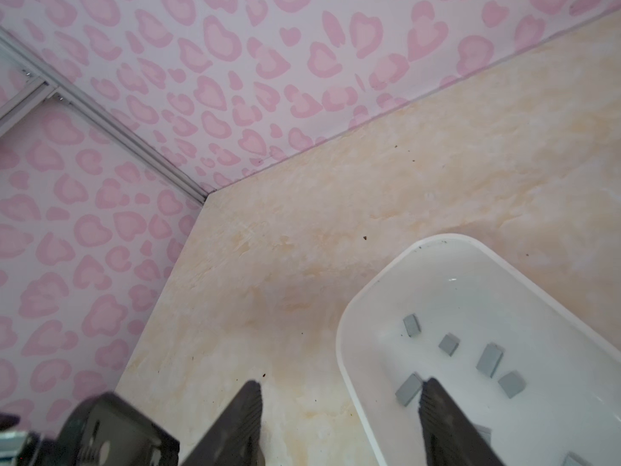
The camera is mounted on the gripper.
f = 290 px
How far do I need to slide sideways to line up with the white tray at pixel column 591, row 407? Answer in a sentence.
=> I need to move sideways to line up with the white tray, and the move is 183 millimetres right.
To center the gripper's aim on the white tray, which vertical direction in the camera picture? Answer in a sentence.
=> From the wrist cam's viewpoint, getting the tool on the white tray means going down.
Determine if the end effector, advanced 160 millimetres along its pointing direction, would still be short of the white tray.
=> no
